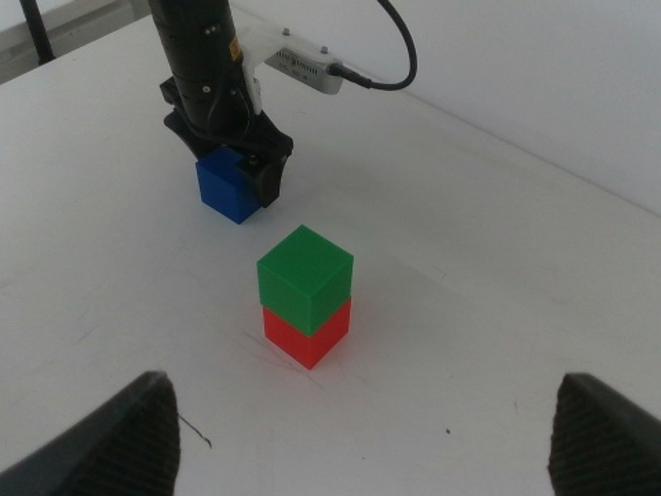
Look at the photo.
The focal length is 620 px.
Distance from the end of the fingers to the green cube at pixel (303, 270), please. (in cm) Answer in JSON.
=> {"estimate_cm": 32.6}
